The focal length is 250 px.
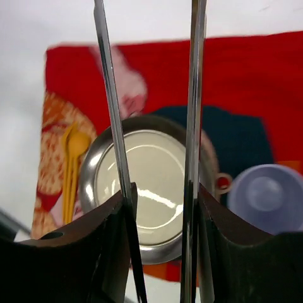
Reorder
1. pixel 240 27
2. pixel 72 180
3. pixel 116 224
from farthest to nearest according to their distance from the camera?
1. pixel 72 180
2. pixel 240 27
3. pixel 116 224

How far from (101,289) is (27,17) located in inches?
23.16

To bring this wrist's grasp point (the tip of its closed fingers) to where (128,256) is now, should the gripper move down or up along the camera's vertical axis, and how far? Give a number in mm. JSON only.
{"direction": "down", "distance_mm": 28}

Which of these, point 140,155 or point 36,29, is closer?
point 140,155

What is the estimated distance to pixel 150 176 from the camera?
39.1 cm

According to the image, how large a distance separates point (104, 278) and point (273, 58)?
350mm

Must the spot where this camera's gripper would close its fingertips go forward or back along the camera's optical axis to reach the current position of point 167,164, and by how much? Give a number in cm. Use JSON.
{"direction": "forward", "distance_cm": 23.0}

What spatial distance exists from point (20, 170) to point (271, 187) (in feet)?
1.51

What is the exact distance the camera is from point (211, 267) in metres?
0.07

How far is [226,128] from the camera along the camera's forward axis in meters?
0.35

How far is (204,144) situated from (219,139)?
22mm

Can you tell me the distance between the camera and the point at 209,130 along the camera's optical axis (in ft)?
1.18

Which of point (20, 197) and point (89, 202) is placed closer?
point (89, 202)

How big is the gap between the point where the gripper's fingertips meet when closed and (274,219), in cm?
19.8

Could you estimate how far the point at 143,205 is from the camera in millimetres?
393

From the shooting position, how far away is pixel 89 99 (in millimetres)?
448

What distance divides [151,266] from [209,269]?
0.35 meters

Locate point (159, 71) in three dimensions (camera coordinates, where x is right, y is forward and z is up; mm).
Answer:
(14, 396, 126)

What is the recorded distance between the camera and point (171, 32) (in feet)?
1.30

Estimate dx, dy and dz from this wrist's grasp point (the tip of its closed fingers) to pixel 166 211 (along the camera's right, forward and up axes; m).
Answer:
(0.016, 0.229, -0.070)

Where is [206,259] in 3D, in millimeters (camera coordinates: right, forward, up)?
(18, 81, -36)

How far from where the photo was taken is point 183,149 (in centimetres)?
36.2

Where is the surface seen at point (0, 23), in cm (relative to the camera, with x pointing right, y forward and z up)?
(-31.4, 54.6, 26.7)

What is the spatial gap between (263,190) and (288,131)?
0.282ft

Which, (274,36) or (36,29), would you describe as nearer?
(274,36)

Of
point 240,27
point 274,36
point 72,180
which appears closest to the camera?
point 274,36

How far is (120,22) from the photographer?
1.428 feet
